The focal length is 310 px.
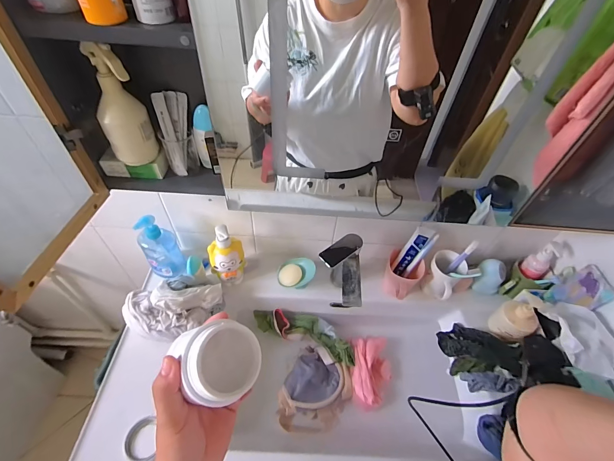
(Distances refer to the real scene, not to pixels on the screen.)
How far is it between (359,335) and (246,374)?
0.60 meters

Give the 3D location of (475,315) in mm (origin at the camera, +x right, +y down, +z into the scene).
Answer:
(430, 217, 795)

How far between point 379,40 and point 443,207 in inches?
20.32

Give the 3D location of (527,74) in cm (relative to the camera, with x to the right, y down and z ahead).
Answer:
(56.6, -40.1, 80.1)

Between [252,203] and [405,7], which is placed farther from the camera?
[252,203]

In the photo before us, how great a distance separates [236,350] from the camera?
282 mm

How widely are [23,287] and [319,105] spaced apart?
689 mm

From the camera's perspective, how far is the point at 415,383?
0.76m

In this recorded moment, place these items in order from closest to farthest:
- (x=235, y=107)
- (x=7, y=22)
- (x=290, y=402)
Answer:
1. (x=7, y=22)
2. (x=290, y=402)
3. (x=235, y=107)

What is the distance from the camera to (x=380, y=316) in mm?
812

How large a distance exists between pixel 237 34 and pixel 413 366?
6.399ft

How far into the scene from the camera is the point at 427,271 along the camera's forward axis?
2.505 feet

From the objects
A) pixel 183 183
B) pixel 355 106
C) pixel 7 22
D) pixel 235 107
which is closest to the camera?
pixel 7 22

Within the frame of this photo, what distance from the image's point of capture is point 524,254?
79.7cm

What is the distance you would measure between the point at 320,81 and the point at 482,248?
2.015 feet

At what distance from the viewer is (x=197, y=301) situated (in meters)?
0.69

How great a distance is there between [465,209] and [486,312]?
0.31 meters

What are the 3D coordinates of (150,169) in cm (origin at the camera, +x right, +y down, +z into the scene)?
(-26.5, -10.2, 52.7)

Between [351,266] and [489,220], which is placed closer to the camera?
[351,266]

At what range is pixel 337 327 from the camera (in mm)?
826

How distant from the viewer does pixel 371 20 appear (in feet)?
2.43

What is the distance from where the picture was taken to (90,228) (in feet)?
2.58

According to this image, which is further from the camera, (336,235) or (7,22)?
(336,235)
